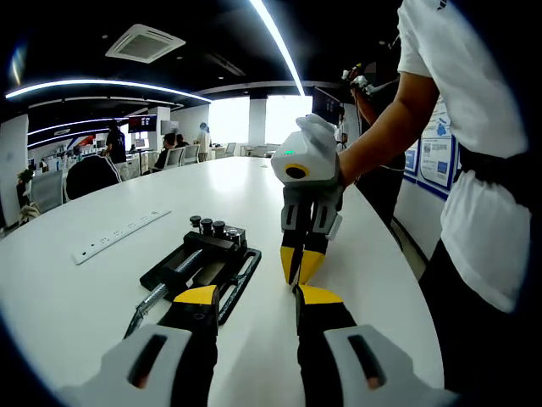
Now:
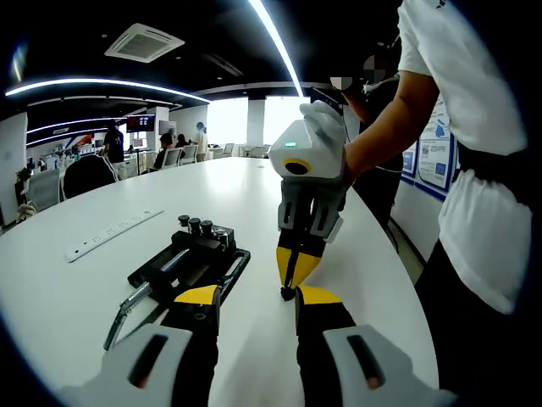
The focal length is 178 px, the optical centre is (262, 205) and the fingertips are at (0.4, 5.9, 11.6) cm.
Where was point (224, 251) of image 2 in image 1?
[237, 251]
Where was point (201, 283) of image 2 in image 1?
[213, 283]
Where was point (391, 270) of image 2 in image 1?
[395, 268]
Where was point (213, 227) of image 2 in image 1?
[226, 228]
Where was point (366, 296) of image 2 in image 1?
[369, 294]
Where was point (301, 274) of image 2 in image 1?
[306, 272]
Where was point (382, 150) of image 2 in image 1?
[379, 154]
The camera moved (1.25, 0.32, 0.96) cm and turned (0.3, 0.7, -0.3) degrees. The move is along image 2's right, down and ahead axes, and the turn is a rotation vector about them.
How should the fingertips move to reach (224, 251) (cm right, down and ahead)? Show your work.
Same point in image 1: (237, 251)
Lens distortion: small
With the camera's turn undone = (237, 251) rotated by (-0.3, -0.7, 0.3) degrees = (234, 252)
Disparity in x = 234 - 224 = 10 px
Pixels from centre = 234 - 262 = -28 px
Depth = (focal length × move right - pixels from centre × move ahead) / disparity = (178 × 1.25 - (-28) × 0.96) / 10 = (222.5 - (-26.88)) / 10 = 249.38 / 10 = 24.9 cm
Right of the camera ≈ -5.5 cm
Down from the camera ≈ 6.7 cm
Offset = (right, down, depth) - fingertips = (-5.5, 6.7, 24.9) - (0.4, 5.9, 11.6) = (-5.9, 0.8, 13.3) cm
Between the fingers? no
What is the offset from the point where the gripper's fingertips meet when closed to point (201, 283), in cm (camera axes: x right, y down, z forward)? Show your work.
Same point in image 1: (213, 283)
Lens distortion: too large to triangulate
Depth by eye ≈ 19.3 cm
Right of the camera ≈ -7.4 cm
Down from the camera ≈ 9.5 cm
Offset = (right, down, depth) - fingertips = (-7.4, 9.5, 19.3) - (0.4, 5.9, 11.6) = (-7.8, 3.6, 7.7) cm
Between the fingers? no
